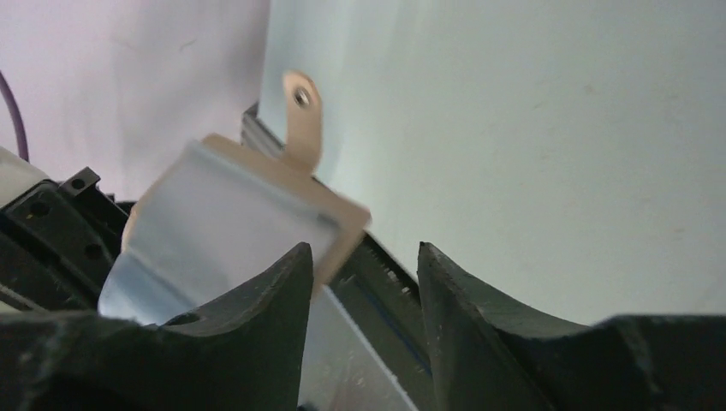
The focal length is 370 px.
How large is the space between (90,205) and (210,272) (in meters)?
0.113

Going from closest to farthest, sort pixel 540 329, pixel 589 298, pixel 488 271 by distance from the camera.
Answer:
1. pixel 540 329
2. pixel 589 298
3. pixel 488 271

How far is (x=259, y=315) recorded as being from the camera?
77mm

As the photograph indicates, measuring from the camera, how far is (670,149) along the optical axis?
223mm

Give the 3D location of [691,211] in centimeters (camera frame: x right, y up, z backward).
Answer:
(19.6, -0.3, -22.0)

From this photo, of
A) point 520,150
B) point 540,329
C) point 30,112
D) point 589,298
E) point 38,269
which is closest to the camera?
point 540,329

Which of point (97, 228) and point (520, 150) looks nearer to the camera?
point (97, 228)

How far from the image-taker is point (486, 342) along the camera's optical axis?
6.5 cm

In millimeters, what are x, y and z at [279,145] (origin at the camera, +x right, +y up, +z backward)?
(-155, 111, -661)

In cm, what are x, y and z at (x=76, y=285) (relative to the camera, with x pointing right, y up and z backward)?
(-16.0, -4.3, -20.2)

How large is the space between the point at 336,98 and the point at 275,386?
46.0cm

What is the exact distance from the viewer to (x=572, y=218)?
0.902 feet

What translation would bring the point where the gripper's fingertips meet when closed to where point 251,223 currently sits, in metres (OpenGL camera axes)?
(-0.052, 0.010, -0.018)

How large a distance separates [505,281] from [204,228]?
0.852 feet

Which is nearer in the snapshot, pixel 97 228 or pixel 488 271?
pixel 97 228

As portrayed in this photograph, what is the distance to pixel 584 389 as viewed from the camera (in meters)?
0.042

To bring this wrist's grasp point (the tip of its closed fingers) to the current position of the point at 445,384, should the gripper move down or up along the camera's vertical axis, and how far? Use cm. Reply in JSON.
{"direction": "down", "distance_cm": 3.0}

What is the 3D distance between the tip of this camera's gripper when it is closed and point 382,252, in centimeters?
31.7

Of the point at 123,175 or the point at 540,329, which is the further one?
the point at 123,175

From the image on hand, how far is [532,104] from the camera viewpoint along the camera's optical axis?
0.289 metres

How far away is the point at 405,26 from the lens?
0.386 meters

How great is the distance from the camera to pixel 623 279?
0.828ft

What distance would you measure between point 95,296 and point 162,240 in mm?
76

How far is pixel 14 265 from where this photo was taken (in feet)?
0.628

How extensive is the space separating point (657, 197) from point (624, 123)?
5.2cm

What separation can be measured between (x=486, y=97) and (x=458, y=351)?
28.2cm

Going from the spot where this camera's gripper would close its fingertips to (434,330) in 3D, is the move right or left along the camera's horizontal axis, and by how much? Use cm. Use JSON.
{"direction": "right", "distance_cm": 2.1}
